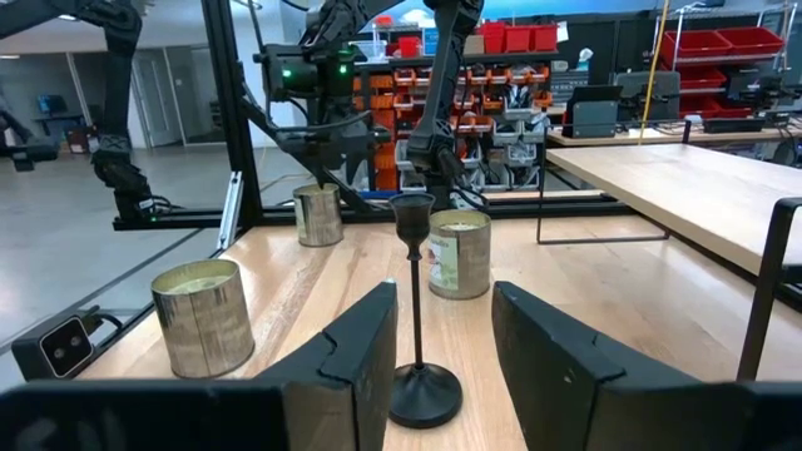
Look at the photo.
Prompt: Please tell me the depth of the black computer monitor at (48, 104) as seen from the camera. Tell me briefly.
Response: Estimated at 4.477 m.

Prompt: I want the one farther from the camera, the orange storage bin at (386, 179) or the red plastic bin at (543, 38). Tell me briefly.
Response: Farther: the orange storage bin

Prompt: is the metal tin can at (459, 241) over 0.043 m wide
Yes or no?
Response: Yes

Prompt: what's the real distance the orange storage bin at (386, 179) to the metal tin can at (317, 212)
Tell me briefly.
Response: Looks like 2.187 m.

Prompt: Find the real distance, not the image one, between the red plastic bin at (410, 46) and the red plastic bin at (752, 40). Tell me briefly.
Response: Roughly 3.022 m in a straight line.

